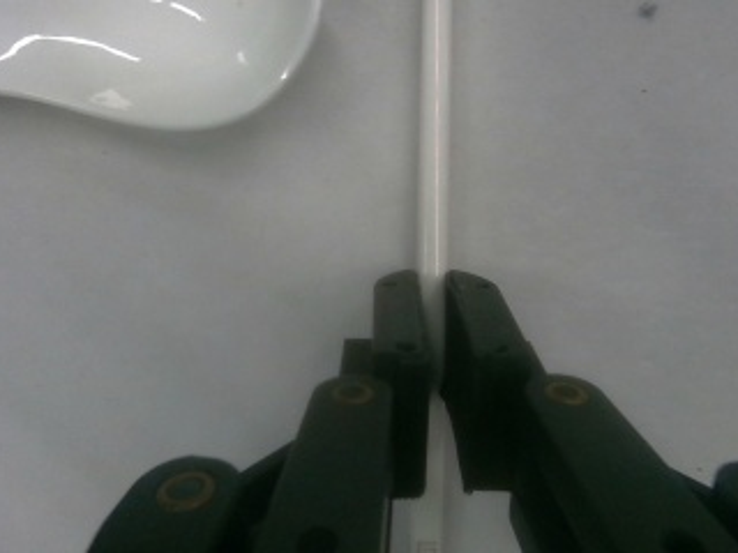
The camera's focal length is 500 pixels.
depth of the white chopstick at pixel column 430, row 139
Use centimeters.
roughly 10.6 cm
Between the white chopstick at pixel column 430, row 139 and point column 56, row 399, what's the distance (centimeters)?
roughly 10.4 cm
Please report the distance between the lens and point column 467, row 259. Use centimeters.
roughly 10.8 cm
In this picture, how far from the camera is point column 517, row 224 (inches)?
roughly 4.3 in
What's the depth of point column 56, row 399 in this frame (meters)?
roughly 0.118 m
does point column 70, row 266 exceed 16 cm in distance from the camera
no
